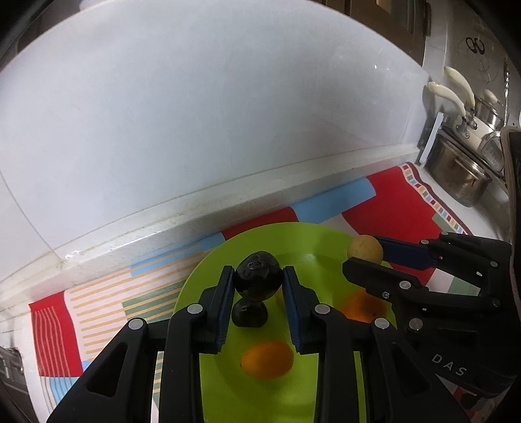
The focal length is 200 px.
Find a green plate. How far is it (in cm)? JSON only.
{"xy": [310, 259], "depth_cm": 19.2}
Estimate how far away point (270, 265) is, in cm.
10.8
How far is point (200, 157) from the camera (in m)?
0.159
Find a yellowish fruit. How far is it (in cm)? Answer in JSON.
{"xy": [364, 247], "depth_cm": 12.3}
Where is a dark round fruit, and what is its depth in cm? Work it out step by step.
Location: (257, 278)
Edge pixels: (240, 294), (276, 259)
Size in pixels = √((276 − 240)² + (294 − 259)²) = 50 px
Real size ≈ 2.8 cm
Distance = focal length × real size / size in pixels = 200 × 2.8 / 50 = 11.2 cm
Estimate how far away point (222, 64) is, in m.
0.111
